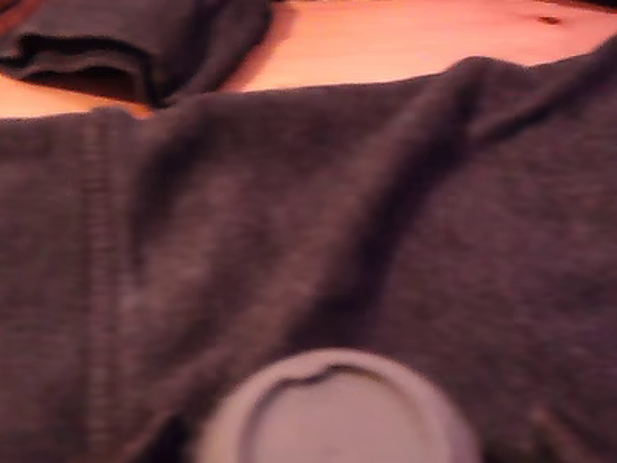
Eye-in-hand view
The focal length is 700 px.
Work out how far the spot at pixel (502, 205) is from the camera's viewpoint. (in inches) 7.4
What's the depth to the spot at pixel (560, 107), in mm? 221
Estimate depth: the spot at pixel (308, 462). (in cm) 8.7
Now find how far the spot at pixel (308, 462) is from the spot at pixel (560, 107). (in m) 0.170
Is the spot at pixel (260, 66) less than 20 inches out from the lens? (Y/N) Y
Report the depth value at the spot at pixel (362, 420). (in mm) 91
